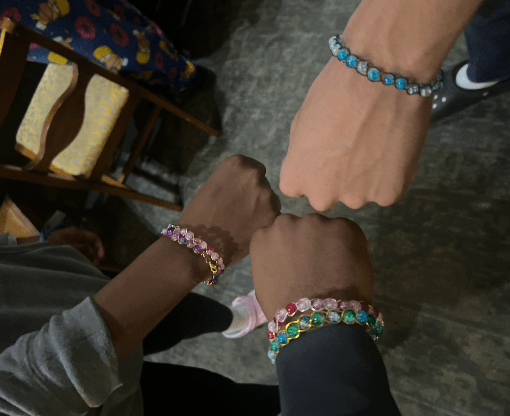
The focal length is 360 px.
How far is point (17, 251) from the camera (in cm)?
32.1
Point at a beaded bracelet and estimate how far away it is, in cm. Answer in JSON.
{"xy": [320, 322], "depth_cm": 18.5}
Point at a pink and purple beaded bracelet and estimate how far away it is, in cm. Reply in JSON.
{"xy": [196, 249], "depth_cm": 27.2}
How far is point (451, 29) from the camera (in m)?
0.190
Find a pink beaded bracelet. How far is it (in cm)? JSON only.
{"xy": [315, 308], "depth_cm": 19.0}
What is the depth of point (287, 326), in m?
0.191
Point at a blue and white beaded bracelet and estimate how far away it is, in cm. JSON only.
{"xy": [382, 75], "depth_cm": 20.5}
